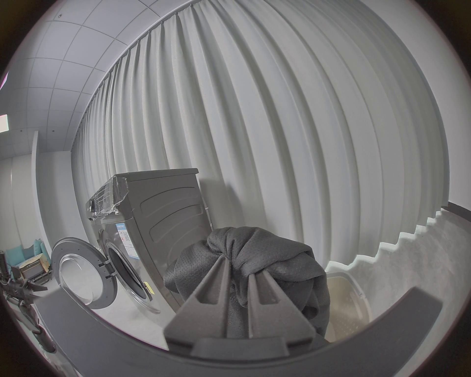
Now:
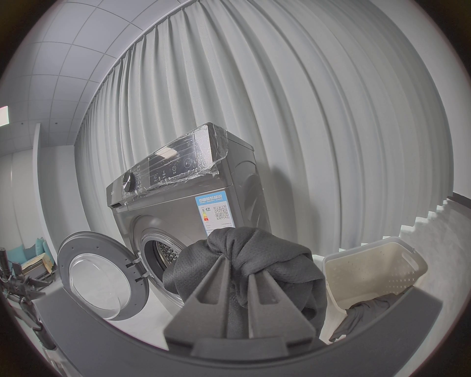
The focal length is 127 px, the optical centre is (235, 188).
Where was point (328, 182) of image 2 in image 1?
[280, 200]
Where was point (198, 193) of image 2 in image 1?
[117, 221]
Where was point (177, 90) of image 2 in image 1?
[147, 109]
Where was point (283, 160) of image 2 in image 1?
[232, 178]
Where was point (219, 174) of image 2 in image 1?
[119, 212]
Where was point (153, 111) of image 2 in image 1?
[131, 128]
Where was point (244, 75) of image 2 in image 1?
[203, 92]
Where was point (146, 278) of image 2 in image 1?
[114, 276]
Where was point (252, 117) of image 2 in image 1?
[207, 135]
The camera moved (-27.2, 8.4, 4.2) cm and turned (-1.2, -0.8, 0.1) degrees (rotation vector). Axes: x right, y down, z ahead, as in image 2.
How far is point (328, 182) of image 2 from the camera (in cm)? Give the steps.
In image 1: (280, 200)
Lens distortion: too large to triangulate
Depth ≈ 63.4 cm
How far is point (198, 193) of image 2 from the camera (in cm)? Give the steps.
In image 1: (117, 221)
Lens distortion: too large to triangulate
Depth ≈ 24.4 cm
